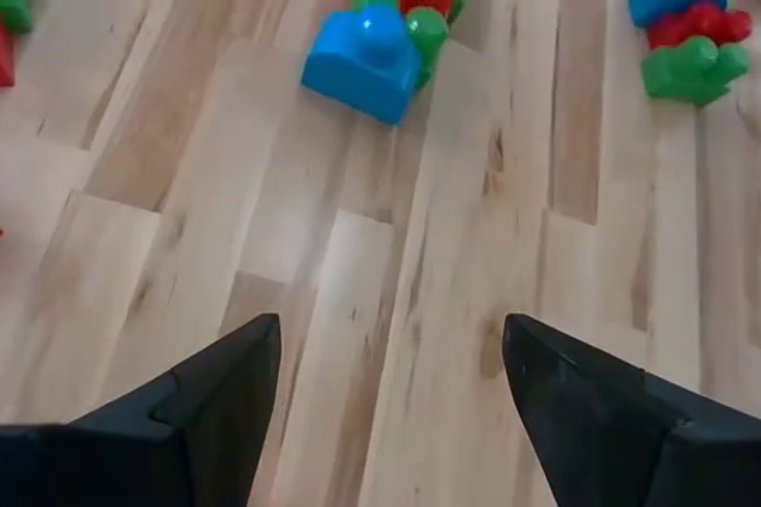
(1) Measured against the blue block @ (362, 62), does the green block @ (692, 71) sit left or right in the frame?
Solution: right
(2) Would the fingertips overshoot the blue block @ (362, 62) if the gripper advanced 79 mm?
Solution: nope
